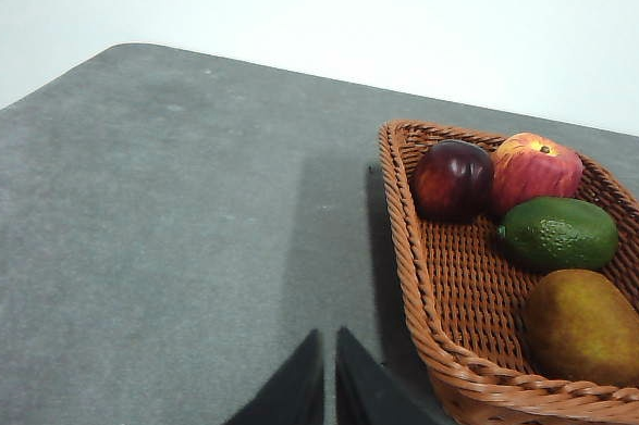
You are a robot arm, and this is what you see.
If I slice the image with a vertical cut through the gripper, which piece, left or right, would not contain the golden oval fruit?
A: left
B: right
A
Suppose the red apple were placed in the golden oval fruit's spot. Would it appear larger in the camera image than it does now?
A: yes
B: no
A
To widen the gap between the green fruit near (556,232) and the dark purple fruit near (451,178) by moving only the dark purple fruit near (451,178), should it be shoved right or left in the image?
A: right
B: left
B
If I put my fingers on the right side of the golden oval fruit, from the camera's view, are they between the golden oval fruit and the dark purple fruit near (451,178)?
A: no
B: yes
A
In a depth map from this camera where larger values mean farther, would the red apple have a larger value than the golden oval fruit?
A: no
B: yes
B
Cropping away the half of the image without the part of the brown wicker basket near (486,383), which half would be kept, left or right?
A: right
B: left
A
